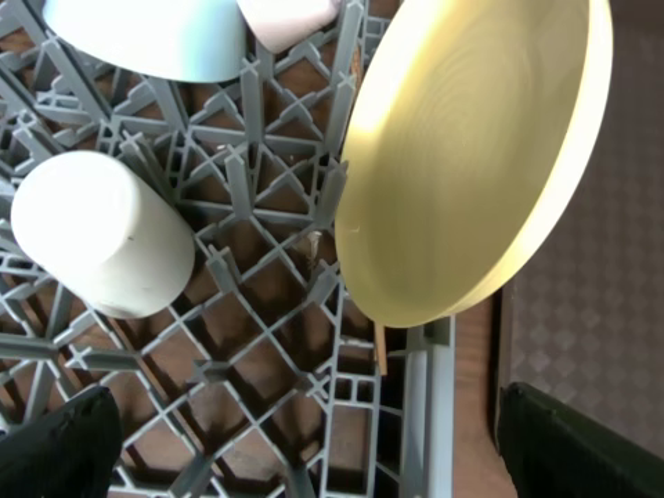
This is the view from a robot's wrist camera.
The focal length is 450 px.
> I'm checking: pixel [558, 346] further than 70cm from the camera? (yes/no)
no
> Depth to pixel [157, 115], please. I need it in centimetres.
31.5cm
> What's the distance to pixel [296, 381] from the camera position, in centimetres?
28.7cm
